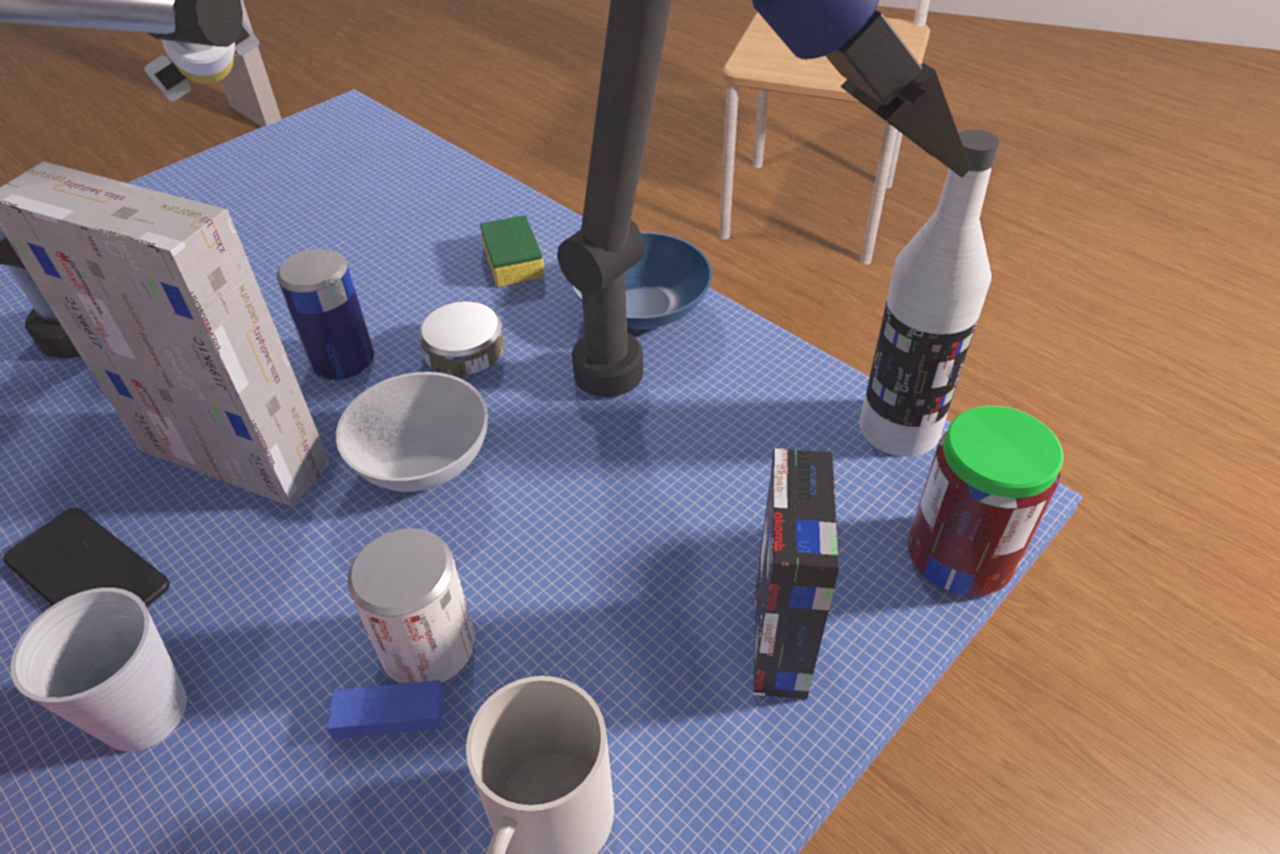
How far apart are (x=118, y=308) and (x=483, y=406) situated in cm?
29.9

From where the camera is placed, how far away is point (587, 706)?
22.42 inches

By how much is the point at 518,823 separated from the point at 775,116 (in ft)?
8.898

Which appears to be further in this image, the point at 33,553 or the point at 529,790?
the point at 33,553

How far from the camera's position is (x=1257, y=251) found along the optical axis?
2359 mm

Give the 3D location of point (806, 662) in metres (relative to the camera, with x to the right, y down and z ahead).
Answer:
(0.118, 0.167, 0.641)

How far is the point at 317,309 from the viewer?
0.861m

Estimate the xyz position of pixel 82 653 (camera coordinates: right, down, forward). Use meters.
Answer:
(-0.403, 0.164, 0.656)

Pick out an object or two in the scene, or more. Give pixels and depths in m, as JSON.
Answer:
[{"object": "can", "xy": [461, 339], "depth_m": 0.920}, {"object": "bowl", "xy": [413, 431], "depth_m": 0.873}]

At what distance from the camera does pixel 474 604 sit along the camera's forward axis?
74.4 centimetres

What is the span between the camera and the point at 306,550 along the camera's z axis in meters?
0.785

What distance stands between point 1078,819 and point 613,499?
3.411 feet

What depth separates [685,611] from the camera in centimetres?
73.6

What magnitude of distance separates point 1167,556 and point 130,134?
311.3 cm

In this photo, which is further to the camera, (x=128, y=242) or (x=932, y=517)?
(x=932, y=517)

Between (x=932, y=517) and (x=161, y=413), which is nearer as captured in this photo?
(x=932, y=517)

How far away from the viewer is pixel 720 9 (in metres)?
3.484

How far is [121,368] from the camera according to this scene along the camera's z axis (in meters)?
0.766
